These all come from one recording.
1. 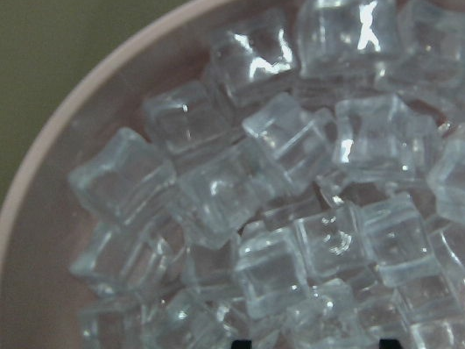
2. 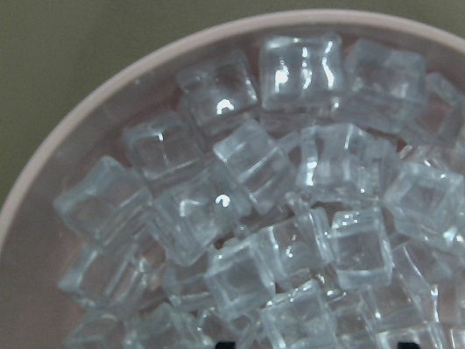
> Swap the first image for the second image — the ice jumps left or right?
Right.
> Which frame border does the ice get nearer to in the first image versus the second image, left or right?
Left.
